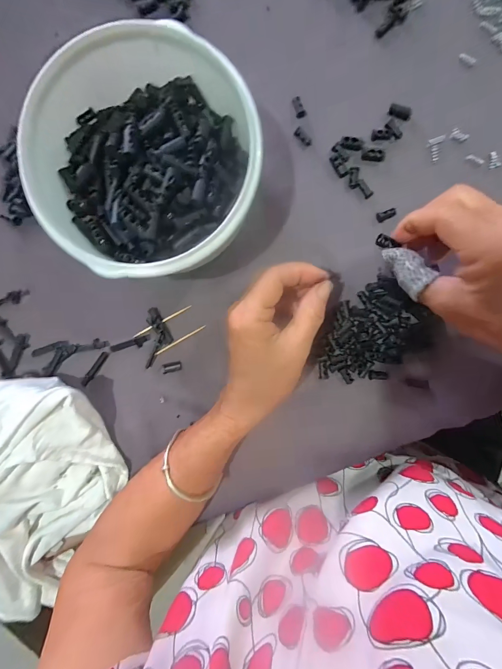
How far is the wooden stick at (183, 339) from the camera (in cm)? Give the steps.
Opposite edges: (156, 354), (205, 326)
Actual size ≈ 5.2 cm
Size in pixels = √((205 − 156)² + (354 − 326)²) = 56 px
Focal length ≈ 310 px
Depth = focal length × actual size ÷ size in pixels = 310 × 5.2 ÷ 56 = 28.8 cm
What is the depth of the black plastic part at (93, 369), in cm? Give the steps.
Opposite edges: (107, 352), (82, 386)
Actual size ≈ 4.0 cm
Size in pixels = √((107 − 82)² + (386 − 352)²) = 42 px
Depth = focal length × actual size ÷ size in pixels = 310 × 4.0 ÷ 42 = 29.5 cm
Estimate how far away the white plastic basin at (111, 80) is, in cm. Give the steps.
Opposite edges: (139, 19), (139, 278)
Actual size ≈ 20.2 cm
Size in pixels = 278 − 19 = 259 px
Depth = focal length × actual size ÷ size in pixels = 310 × 20.2 ÷ 259 = 24.2 cm
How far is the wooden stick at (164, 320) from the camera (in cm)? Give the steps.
Opposite edges: (133, 337), (190, 305)
Actual size ≈ 6.1 cm
Size in pixels = √((190 − 133)² + (337 − 305)²) = 65 px
Depth = focal length × actual size ÷ size in pixels = 310 × 6.1 ÷ 65 = 29.1 cm
